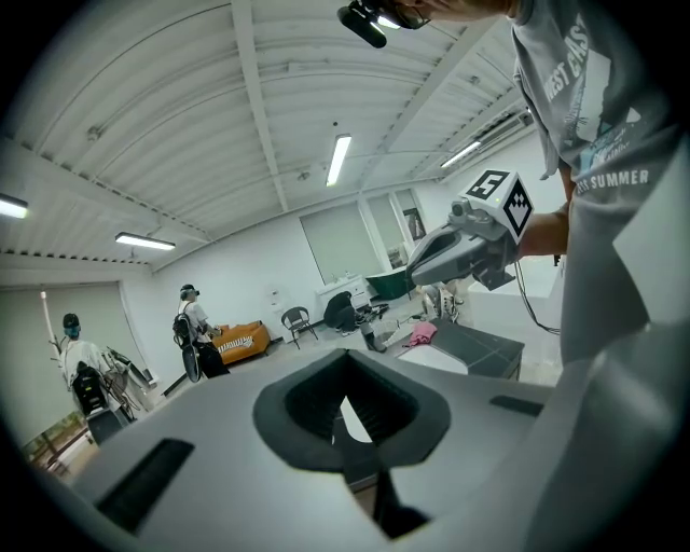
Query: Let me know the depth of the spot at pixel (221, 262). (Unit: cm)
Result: 314.6 centimetres
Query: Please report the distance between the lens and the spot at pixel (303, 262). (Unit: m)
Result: 3.580 metres
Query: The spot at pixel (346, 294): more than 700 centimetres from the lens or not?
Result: no
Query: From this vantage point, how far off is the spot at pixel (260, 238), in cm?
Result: 335.4 centimetres
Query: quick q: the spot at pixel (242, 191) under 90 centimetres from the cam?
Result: no
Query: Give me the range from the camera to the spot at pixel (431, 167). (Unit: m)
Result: 3.644 metres
